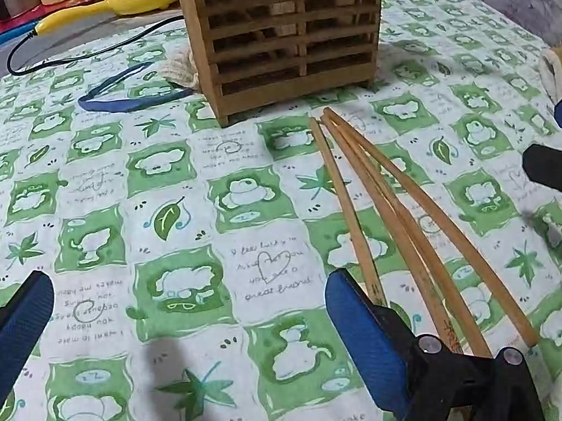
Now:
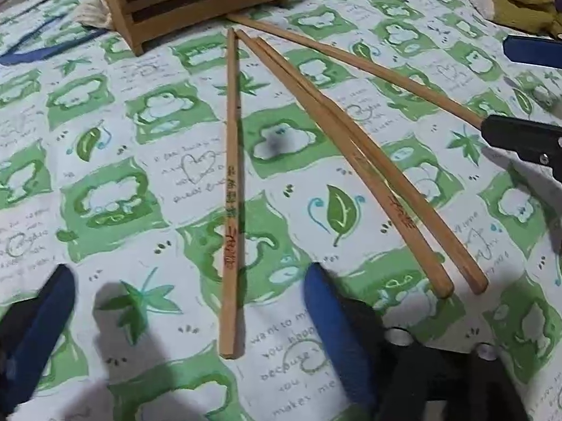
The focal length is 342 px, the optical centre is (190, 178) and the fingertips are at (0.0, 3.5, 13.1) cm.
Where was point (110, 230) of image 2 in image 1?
[180, 317]
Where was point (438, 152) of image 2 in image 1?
[497, 270]
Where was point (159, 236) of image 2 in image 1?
[227, 331]
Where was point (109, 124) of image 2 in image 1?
[189, 204]
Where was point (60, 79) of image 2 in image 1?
[142, 139]
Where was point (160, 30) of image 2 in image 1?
[248, 104]
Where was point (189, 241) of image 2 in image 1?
[254, 341]
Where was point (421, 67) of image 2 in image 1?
[494, 173]
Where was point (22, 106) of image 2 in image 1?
[101, 162]
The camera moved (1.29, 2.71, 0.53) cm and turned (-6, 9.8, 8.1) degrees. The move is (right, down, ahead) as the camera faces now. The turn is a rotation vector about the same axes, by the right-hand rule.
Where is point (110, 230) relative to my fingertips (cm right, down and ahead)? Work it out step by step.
Match in image 1: (180, 317)
Lens distortion: too large to triangulate
Depth ≈ 14.6 cm
Right of the camera = (x - centre x) · depth / focal length = (110 - 190) · 14.6 / 342 = -3.4 cm
Down from the camera = (y - centre y) · depth / focal length = (230 - 178) · 14.6 / 342 = 2.2 cm
Offset = (right, down, depth) - fingertips = (-3.4, 2.2, 14.6) - (0.0, 3.5, 13.1) = (-3.4, -1.3, 1.5) cm
Is that point where the fingertips would close? no
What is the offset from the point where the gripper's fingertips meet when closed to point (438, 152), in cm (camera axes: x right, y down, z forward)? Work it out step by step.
Match in image 1: (497, 270)
Lens distortion: too large to triangulate
Depth ≈ 14.4 cm
Right of the camera ≈ 13.0 cm
Down from the camera ≈ -1.4 cm
Offset = (right, down, depth) - fingertips = (13.0, -1.4, 14.4) - (0.0, 3.5, 13.1) = (13.0, -4.9, 1.3) cm
Is that point where the fingertips would close? no
